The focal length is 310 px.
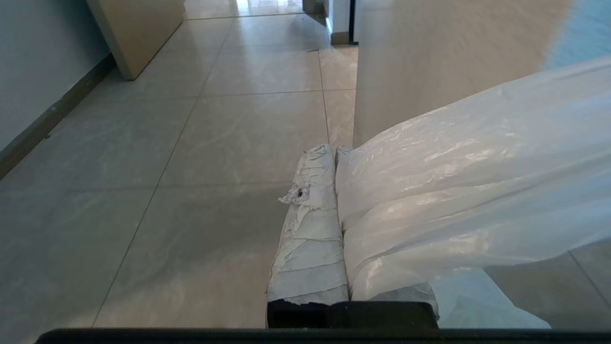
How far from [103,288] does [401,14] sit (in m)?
0.931

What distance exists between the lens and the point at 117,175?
1138mm

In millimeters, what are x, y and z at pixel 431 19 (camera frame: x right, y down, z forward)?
(125, -154, 306)

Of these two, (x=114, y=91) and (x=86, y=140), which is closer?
(x=86, y=140)

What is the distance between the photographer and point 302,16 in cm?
238.4

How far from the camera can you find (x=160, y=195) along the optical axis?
41.52 inches

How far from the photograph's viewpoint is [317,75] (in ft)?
5.404

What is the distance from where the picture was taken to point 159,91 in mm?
1603

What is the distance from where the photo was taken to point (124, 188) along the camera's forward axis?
108.5 cm

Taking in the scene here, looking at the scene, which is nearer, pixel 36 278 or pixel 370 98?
pixel 370 98

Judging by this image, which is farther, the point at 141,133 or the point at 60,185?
the point at 141,133

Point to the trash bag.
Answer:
(467, 191)

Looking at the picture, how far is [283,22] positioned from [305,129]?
1407 mm

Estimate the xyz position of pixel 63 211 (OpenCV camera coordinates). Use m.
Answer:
(-0.805, 0.122, 1.017)

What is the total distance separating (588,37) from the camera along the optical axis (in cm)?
15.7

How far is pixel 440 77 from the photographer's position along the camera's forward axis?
0.294 meters

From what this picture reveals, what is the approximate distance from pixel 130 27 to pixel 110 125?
0.643 meters

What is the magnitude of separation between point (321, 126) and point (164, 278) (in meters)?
0.810
